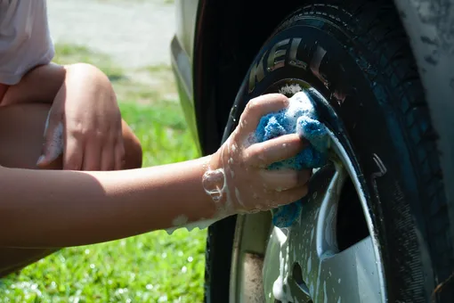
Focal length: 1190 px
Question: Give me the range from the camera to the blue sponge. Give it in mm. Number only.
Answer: 1019

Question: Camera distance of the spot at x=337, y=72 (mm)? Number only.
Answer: 987

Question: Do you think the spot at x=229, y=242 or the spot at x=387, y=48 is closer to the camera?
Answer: spot at x=387, y=48

